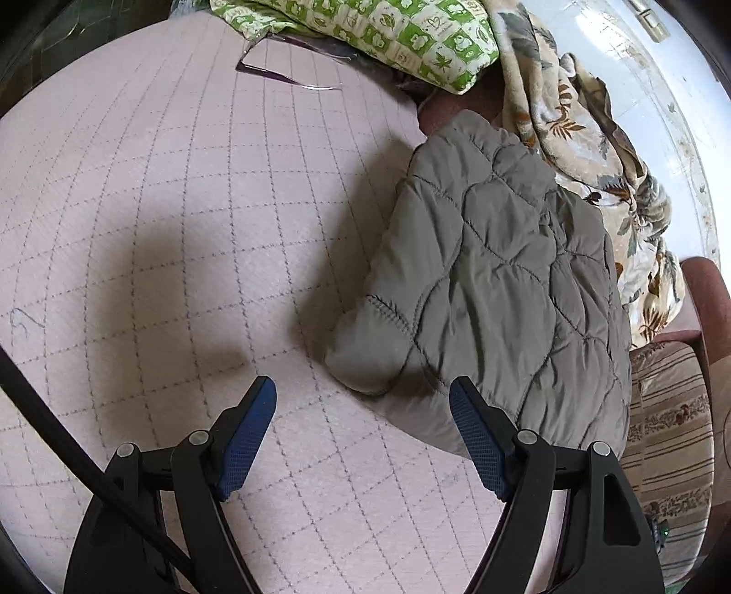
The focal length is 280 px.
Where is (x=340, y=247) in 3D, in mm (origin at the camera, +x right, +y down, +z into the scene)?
(-18, -44, 215)

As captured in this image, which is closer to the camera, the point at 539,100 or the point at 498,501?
the point at 498,501

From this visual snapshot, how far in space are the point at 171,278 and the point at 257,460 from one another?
118mm

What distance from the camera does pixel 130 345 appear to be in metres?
0.115

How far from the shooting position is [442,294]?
14.3 cm

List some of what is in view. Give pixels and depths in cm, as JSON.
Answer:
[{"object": "folded grey quilted jacket", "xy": [503, 256], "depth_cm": 17.0}]

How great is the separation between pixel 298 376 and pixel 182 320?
7.8cm

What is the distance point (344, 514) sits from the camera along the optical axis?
0.143m

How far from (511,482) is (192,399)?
0.150m

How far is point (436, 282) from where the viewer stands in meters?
0.145

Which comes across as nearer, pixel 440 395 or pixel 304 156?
pixel 440 395

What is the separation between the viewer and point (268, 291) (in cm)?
17.2

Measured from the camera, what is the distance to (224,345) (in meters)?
0.146

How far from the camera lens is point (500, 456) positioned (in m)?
0.064

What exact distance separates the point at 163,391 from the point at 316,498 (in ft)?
0.356

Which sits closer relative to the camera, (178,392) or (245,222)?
(178,392)

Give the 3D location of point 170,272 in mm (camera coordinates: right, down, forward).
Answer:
(-118, -20, 141)

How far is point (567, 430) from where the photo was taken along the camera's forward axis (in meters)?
0.147
